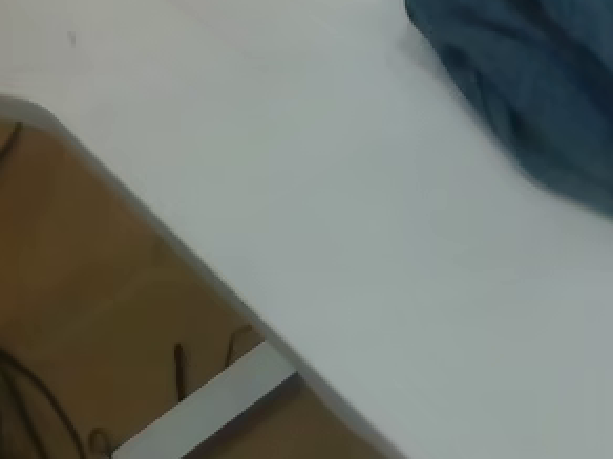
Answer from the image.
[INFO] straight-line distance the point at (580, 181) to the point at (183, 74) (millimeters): 191
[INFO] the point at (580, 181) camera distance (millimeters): 520
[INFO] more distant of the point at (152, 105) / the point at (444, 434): point at (152, 105)
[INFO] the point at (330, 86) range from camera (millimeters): 579
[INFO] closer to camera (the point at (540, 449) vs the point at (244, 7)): point at (540, 449)
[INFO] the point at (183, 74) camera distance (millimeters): 598
